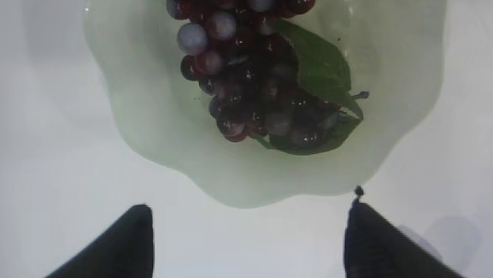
To line the gripper up with the grape at (x=249, y=44), it should move 0.2 cm right and 2.6 cm up.
To bring the jaws onto the pale green plate at (x=395, y=34) vertically in the wrist view, the gripper should travel 2.5 cm up.
With respect to the gripper tips, the lateral displacement of the pale green plate at (x=395, y=34) is 10.1 cm right.
For the fingertips to be even with the pale green plate at (x=395, y=34), the arm must advance 19.0 cm.
